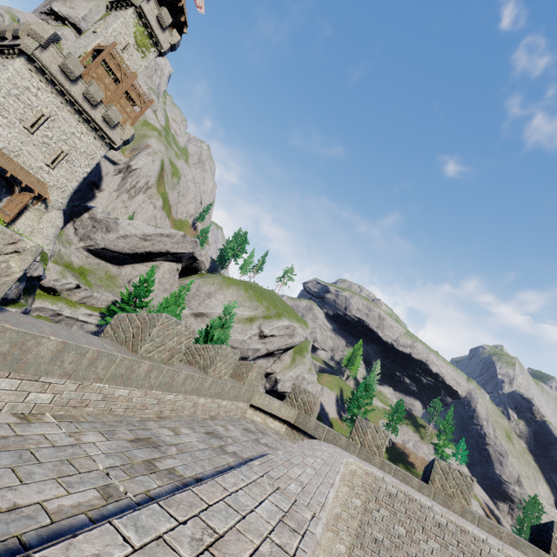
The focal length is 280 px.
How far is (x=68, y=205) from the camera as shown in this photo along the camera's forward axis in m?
39.9

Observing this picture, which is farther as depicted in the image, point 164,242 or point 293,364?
point 293,364

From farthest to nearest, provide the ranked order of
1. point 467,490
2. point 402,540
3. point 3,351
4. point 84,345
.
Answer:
point 467,490 → point 402,540 → point 84,345 → point 3,351

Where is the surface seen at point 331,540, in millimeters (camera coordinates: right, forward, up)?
(1269, 6711, -6302)

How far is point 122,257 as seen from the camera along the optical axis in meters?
40.8

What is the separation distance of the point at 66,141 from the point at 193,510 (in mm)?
38257

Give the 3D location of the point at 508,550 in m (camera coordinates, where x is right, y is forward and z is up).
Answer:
(5.03, 6.09, -5.95)

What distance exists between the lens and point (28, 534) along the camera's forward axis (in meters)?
2.26

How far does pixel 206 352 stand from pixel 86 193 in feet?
195

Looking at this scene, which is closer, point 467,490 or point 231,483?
point 231,483

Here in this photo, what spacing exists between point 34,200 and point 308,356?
180 ft

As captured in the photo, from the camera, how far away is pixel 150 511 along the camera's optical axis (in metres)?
1.61

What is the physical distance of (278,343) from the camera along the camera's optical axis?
5016 cm

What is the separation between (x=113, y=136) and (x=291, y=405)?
35822 millimetres

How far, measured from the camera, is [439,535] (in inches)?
252

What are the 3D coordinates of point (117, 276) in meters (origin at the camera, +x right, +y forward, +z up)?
(-23.48, 40.72, 0.32)

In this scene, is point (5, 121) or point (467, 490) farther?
point (5, 121)

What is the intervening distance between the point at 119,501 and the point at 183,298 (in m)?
16.2

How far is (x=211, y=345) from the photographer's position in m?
8.62

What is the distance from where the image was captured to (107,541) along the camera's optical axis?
1.28 m

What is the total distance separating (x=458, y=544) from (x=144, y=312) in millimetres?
41119

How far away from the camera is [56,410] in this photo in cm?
421

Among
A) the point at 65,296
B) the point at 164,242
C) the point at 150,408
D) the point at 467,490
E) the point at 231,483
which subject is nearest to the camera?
the point at 231,483
